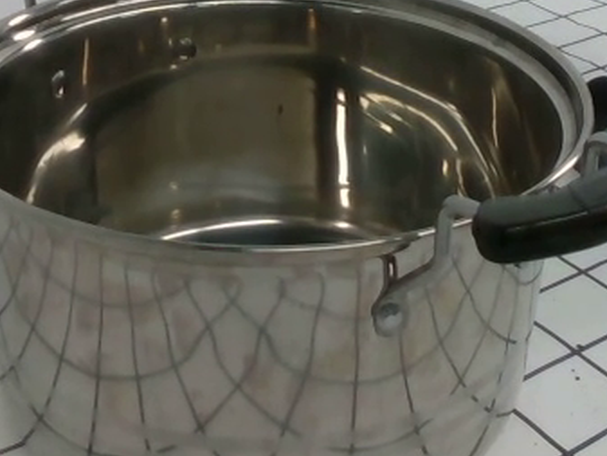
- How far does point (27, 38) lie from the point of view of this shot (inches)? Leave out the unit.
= 16.9
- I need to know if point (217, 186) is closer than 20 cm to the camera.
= no
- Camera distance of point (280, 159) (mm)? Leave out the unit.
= 506
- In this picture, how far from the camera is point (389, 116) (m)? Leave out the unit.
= 0.480
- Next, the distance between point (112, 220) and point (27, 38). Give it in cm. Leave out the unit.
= 9.1
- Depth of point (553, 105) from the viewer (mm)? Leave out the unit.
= 393
